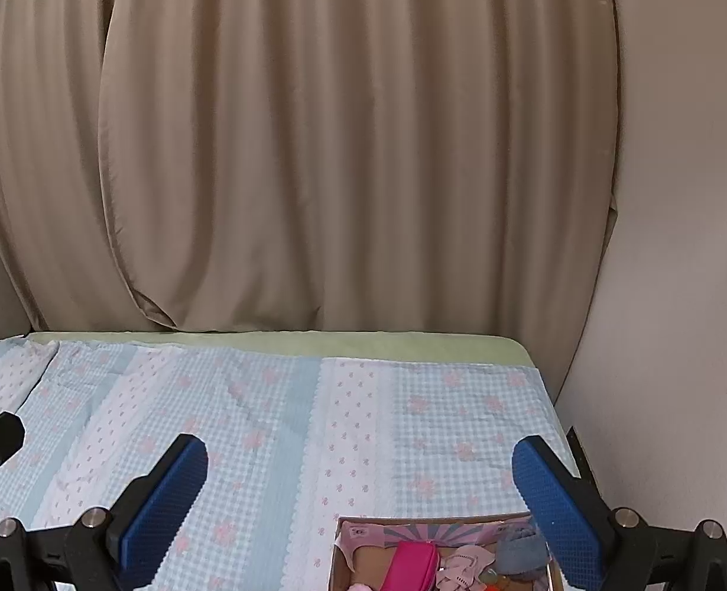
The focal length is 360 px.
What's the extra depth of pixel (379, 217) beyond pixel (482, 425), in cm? About 18.3 centimeters
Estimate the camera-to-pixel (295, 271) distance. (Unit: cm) About 95.3 centimeters
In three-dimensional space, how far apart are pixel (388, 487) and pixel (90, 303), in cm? About 107.5 centimeters
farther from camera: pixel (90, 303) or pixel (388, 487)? Pixel (90, 303)
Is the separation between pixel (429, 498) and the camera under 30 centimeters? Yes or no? No
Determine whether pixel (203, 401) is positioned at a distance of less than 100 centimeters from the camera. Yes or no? Yes
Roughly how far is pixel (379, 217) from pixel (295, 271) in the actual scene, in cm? About 26.6 centimeters
